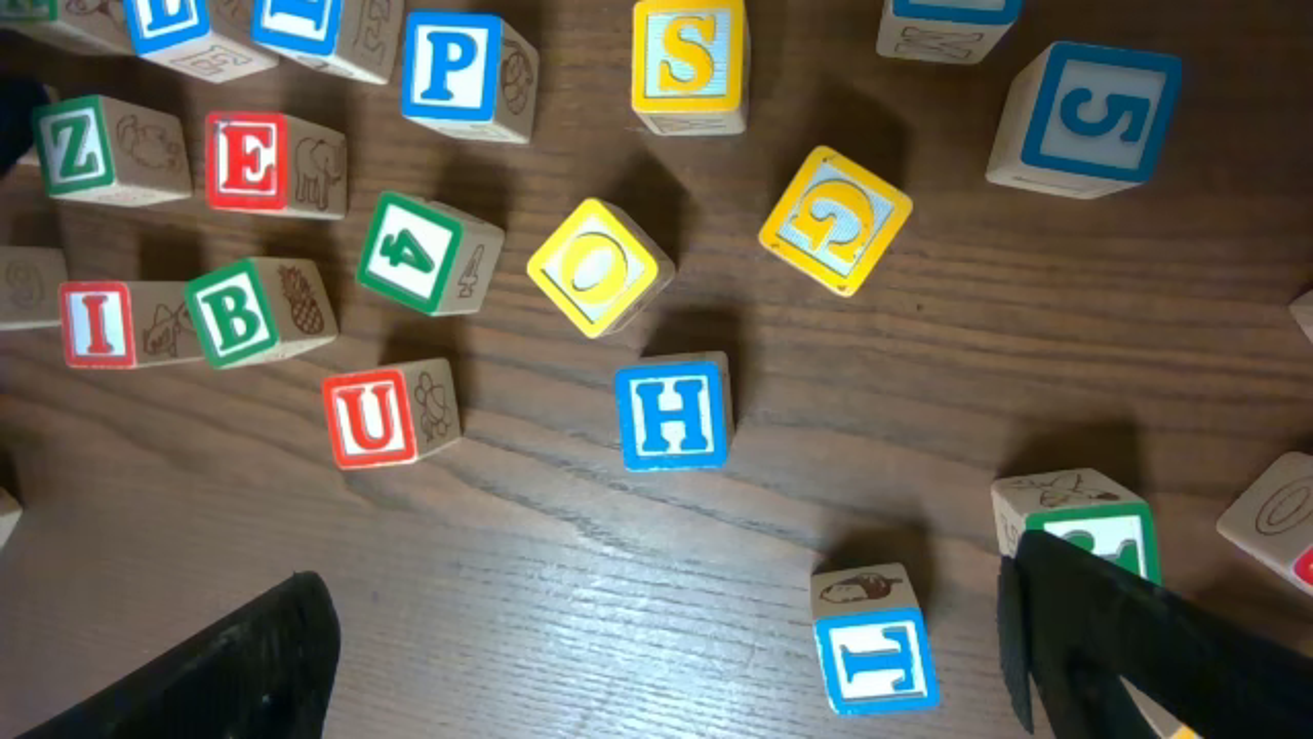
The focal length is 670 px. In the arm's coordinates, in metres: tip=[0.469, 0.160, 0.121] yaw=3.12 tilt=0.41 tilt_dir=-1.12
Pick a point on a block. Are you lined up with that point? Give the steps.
Block: at (1092, 95)
Spot straight below the gripper: (719, 468)
Error right in the image ≈ 0.090 m
Error up in the image ≈ 0.096 m
Image right, in the arm's axes = (cos(yaw), sin(yaw)) = (cos(3.12), sin(3.12)) = (-1.000, 0.022)
Image up, in the arm's axes = (-sin(yaw), cos(yaw)) = (-0.022, -1.000)
Move = error right × image right + error up × image up = 0.090 × (-1.000, 0.022) + 0.096 × (-0.022, -1.000) = (-0.092, -0.094) m
Target = tip + move = (0.469, 0.160) + (-0.092, -0.094) = (0.377, 0.066) m
Length of the move = √((-0.092)² + (-0.094)²) = 0.132 m
Lined up (within 0.02 m)? 0.132 ≥ 0.02, so no
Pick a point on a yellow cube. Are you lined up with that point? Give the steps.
Yellow cube: at (842, 212)
Spot straight below the gripper: (719, 468)
Error right in the image ≈ 0.033 m
Error up in the image ≈ 0.070 m
Image right, in the arm's axes = (cos(yaw), sin(yaw)) = (cos(3.12), sin(3.12)) = (-1.000, 0.022)
Image up, in the arm's axes = (-sin(yaw), cos(yaw)) = (-0.022, -1.000)
Move = error right × image right + error up × image up = 0.033 × (-1.000, 0.022) + 0.070 × (-0.022, -1.000) = (-0.035, -0.069) m
Target = tip + move = (0.469, 0.160) + (-0.035, -0.069) = (0.434, 0.091) m
Length of the move = √((-0.035)² + (-0.069)²) = 0.077 m
Lined up (within 0.02 m)? 0.077 ≥ 0.02, so no
